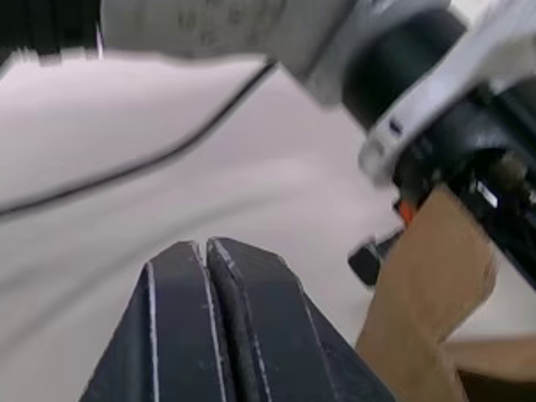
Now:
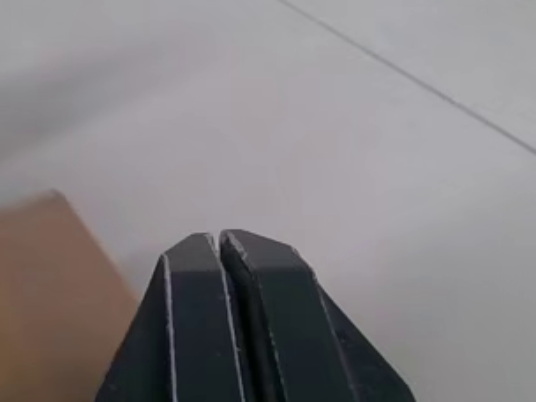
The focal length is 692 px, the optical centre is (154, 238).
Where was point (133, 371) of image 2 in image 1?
on the gripper
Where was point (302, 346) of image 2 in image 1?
on the gripper
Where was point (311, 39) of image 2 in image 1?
out of view
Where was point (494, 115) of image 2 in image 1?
out of view
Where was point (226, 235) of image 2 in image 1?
on the gripper
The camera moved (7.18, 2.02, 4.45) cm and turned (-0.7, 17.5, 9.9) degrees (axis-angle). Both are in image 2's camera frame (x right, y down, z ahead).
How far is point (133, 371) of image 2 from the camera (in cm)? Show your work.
Same point in image 1: it moves with the camera, so can't triangulate
Depth ≈ 6.6 cm
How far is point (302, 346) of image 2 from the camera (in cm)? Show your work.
Same point in image 1: it moves with the camera, so can't triangulate
Depth ≈ 6.6 cm
